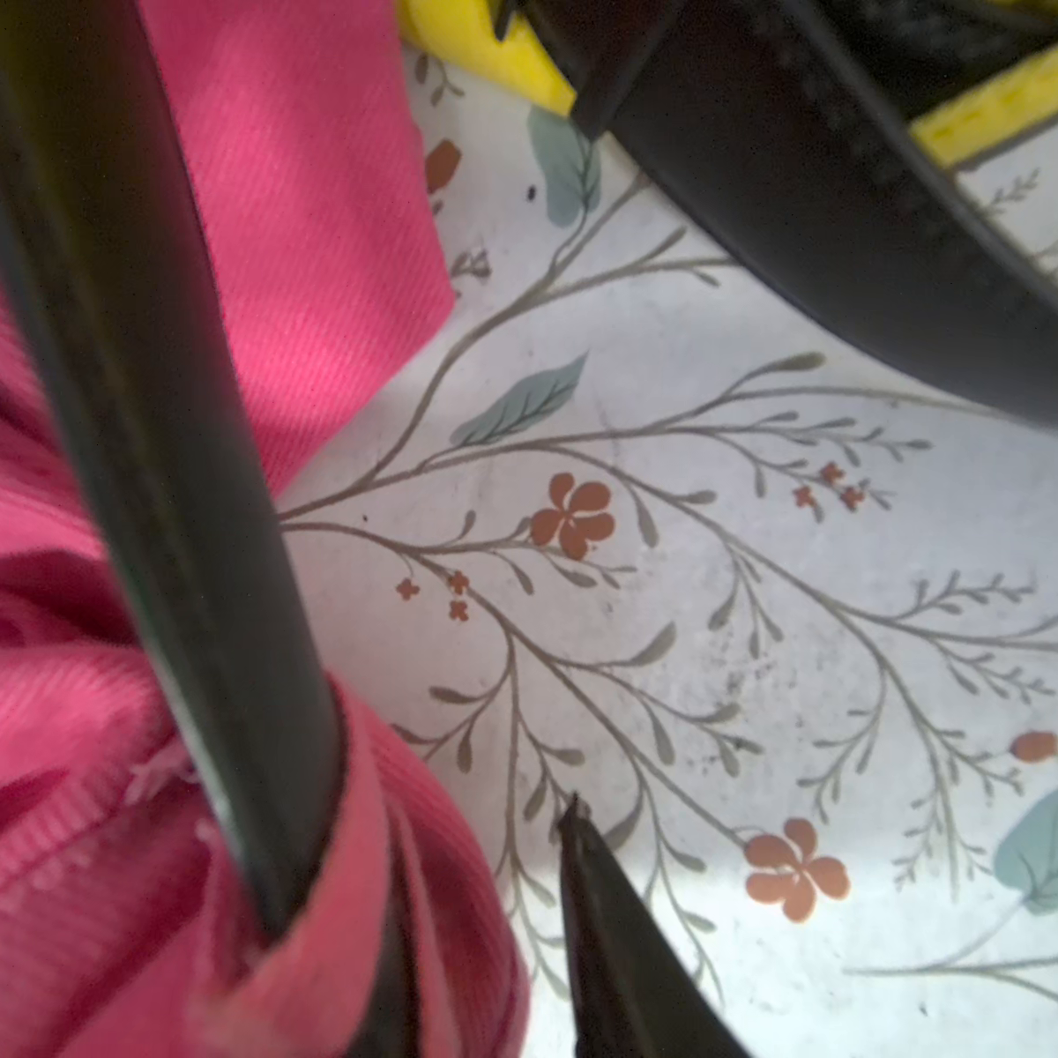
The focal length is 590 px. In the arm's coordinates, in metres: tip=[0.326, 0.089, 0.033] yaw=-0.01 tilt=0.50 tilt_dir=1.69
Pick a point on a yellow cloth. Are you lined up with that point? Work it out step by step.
Yellow cloth: at (1044, 82)
Where the gripper would land: (464, 795)
Offset right in the picture ≈ 0.072 m
Offset up in the picture ≈ 0.101 m
Picture right, in the arm's axes = (cos(yaw), sin(yaw)) = (cos(-0.01), sin(-0.01)) = (1.000, -0.010)
Picture up, in the arm's axes = (-sin(yaw), cos(yaw)) = (0.010, 1.000)
Move = offset right × picture right + offset up × picture up = 0.072 × (1.000, -0.010) + 0.101 × (0.010, 1.000) = (0.073, 0.100) m
New position = tip + move = (0.326, 0.089) + (0.073, 0.100) = (0.399, 0.189) m
Length of the move = √(0.073² + 0.100²) = 0.124 m
Lined up (within 0.02 m)? 0.124 ≥ 0.02, so no
